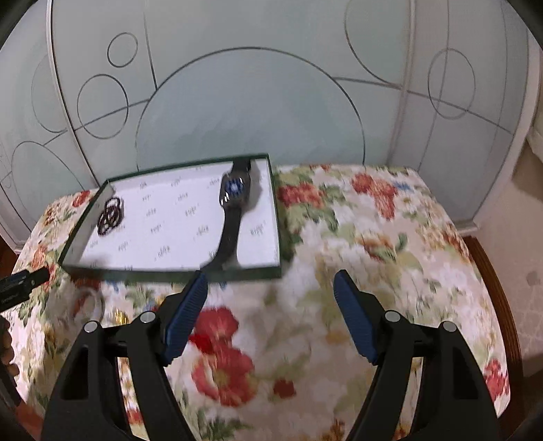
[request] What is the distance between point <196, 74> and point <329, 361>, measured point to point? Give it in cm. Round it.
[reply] 43 cm.
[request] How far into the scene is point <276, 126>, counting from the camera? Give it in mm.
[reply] 366 mm.
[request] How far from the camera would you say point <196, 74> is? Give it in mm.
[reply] 281 mm.
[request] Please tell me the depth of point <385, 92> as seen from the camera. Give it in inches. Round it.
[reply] 12 in.
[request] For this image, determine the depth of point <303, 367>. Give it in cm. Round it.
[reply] 16 cm.
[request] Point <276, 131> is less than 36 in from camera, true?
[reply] Yes.
